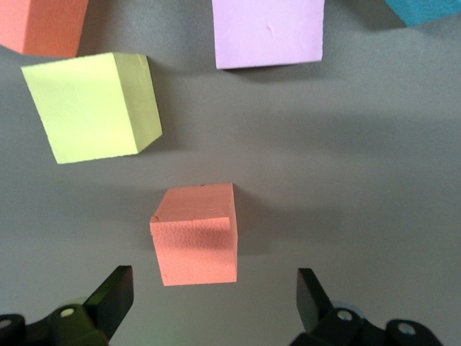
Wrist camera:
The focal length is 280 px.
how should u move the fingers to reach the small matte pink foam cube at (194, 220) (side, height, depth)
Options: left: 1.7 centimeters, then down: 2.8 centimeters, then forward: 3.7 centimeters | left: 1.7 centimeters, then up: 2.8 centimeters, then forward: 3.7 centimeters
left: 1.7 centimeters, then up: 2.8 centimeters, then forward: 3.7 centimeters

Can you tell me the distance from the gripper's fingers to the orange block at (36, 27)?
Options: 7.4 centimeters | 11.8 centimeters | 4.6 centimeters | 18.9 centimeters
18.9 centimeters

